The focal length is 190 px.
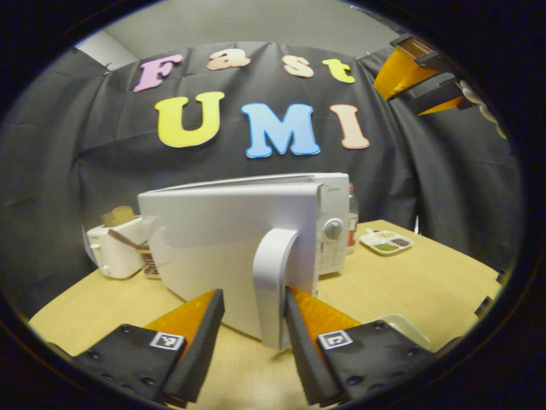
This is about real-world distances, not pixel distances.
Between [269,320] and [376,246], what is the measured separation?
1.781ft

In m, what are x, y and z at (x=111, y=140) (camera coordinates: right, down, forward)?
(-0.788, -0.380, 0.581)

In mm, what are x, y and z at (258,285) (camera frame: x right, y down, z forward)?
(-9, 65, 117)

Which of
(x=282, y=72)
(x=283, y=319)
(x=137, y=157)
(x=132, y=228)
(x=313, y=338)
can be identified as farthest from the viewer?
(x=282, y=72)

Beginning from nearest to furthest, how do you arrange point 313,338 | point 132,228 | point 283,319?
point 313,338 < point 283,319 < point 132,228

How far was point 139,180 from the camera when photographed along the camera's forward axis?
0.651 meters

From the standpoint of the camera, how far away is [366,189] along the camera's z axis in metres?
0.885

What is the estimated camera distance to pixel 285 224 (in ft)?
0.418

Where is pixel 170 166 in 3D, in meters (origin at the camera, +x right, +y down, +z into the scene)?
(-0.449, -0.197, 0.696)

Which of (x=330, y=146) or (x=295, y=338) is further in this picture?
(x=330, y=146)

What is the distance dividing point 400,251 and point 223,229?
590 mm

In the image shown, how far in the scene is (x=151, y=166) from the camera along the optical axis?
2.189ft

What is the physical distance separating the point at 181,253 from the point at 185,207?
83 millimetres

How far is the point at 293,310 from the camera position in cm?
9.9

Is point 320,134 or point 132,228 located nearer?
point 132,228

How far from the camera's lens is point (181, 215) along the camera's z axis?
192mm

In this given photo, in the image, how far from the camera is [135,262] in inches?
16.02

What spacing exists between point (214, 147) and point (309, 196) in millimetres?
748

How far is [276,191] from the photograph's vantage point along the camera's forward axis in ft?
0.414

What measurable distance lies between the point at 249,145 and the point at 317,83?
2.154 ft

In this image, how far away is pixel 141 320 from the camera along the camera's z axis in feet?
0.716

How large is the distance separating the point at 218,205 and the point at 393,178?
3.543 feet

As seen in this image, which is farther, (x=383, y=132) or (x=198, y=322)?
(x=383, y=132)
